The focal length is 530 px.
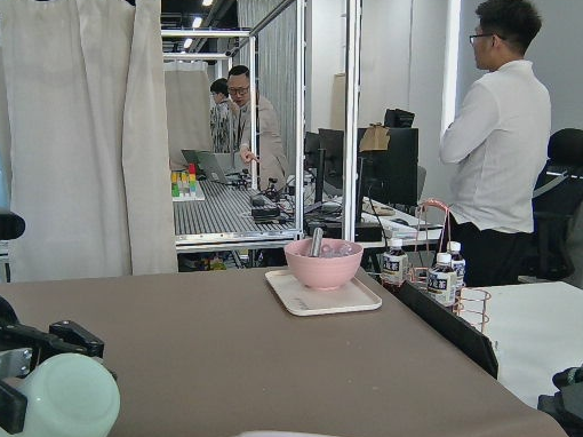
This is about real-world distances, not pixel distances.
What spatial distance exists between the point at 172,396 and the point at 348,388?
0.920 ft

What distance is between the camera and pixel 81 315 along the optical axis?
3.787 feet

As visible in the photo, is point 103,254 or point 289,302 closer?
point 289,302

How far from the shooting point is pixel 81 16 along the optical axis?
6.025ft

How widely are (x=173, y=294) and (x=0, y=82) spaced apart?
132.4 centimetres

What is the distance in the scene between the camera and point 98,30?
1.875 meters

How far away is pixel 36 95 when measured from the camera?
6.205 ft

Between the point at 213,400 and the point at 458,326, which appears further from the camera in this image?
the point at 458,326

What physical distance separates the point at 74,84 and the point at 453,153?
1450 millimetres

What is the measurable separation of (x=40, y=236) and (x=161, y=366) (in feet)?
4.242

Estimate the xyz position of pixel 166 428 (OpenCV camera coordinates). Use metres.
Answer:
(-0.177, 0.296, 0.737)

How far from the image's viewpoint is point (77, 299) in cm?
126.4

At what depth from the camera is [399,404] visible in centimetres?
80.9

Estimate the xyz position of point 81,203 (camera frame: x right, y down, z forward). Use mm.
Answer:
(-793, -58, 1962)

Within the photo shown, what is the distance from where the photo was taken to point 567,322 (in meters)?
1.385

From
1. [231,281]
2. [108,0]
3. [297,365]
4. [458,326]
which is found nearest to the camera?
[297,365]

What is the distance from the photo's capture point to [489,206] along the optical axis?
2.070 m

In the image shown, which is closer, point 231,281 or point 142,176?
point 231,281

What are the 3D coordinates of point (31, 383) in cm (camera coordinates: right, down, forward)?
(-18.3, 11.7, 36.3)

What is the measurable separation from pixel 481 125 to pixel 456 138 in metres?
0.101

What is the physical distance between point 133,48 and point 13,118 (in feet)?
1.682

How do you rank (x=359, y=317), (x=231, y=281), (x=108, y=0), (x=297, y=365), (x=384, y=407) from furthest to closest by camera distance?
(x=108, y=0)
(x=231, y=281)
(x=359, y=317)
(x=297, y=365)
(x=384, y=407)

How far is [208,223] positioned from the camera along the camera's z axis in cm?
234.7
